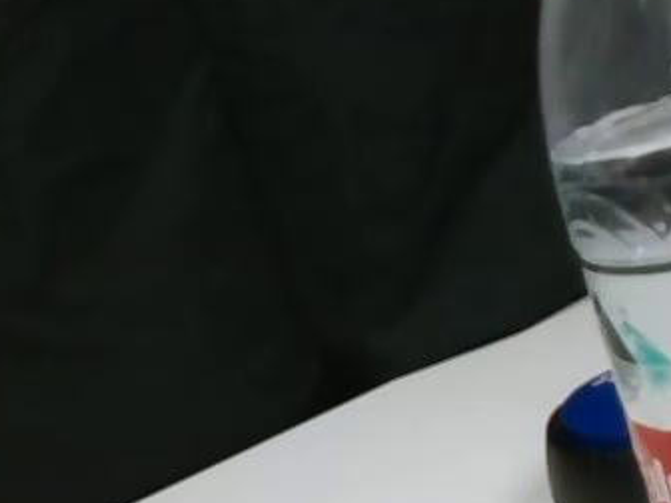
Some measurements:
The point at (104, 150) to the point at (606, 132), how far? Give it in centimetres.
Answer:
It comes to 36.1 centimetres.
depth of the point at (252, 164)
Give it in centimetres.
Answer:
It's 61.9 centimetres away.
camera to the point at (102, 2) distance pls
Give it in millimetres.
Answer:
I'd say 567 millimetres.
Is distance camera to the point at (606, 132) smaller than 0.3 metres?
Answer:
Yep
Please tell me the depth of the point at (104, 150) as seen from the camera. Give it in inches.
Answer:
Depth: 22.5 inches.
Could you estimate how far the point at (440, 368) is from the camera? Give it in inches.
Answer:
Maybe 25.2 inches.
